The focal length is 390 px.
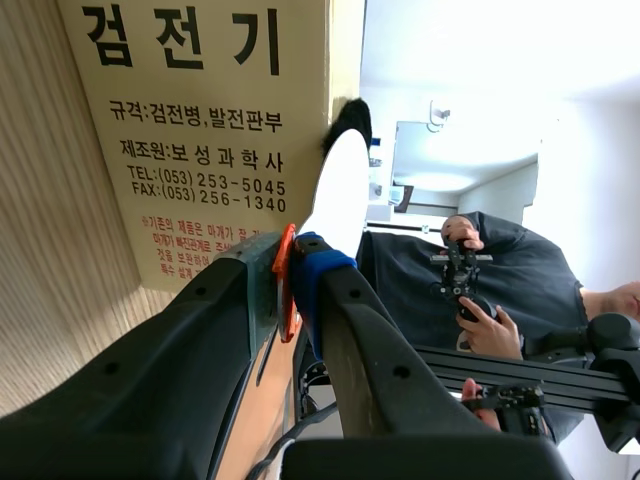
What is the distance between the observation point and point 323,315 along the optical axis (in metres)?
0.089

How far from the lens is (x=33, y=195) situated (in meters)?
0.141

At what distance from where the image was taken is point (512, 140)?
246.4 centimetres

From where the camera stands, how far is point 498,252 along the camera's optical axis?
107.8cm

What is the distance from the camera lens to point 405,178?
2.992 meters

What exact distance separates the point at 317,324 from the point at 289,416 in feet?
2.402

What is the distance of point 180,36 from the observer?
0.135m

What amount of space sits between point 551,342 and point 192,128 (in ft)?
3.291

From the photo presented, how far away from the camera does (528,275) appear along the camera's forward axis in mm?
1008

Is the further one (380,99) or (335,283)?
(380,99)

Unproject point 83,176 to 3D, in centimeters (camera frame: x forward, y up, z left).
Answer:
(16.3, 2.6, 10.2)

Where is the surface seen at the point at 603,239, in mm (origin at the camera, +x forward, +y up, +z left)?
(2293, -11, -1645)

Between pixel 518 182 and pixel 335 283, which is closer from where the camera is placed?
pixel 335 283

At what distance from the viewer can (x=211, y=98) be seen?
145 mm

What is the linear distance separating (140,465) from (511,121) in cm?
275.0

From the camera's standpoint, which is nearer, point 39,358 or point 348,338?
point 348,338

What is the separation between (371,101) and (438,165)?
68.3 cm

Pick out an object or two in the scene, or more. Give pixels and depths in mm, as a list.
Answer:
- white round paddle (339, 191): 165 mm
- black furry tuft (349, 119): 167 mm
